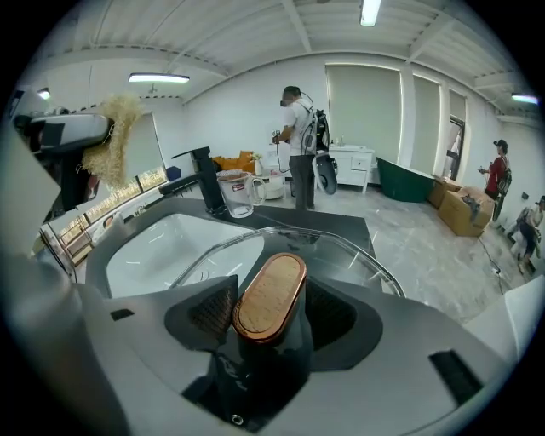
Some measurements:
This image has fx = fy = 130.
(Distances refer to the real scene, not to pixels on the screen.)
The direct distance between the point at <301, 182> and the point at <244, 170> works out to 169.1 cm.
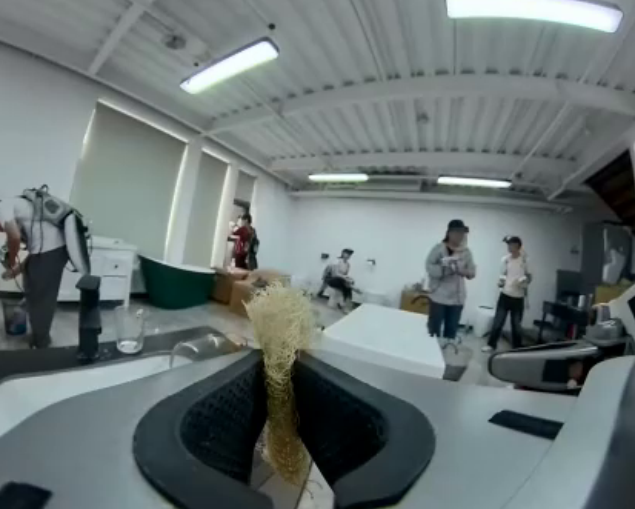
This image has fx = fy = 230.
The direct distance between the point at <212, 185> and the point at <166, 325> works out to 252.6 cm.
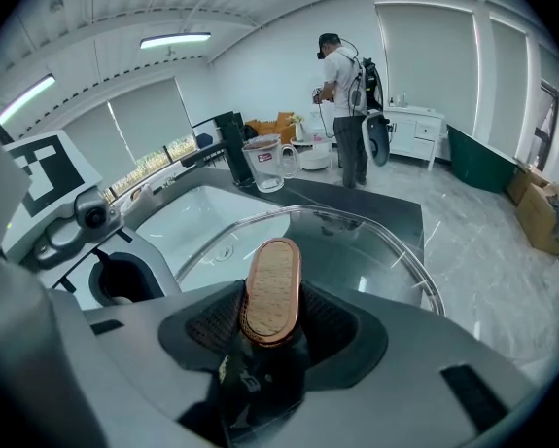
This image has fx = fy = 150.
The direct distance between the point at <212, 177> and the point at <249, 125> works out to 352.4 cm.
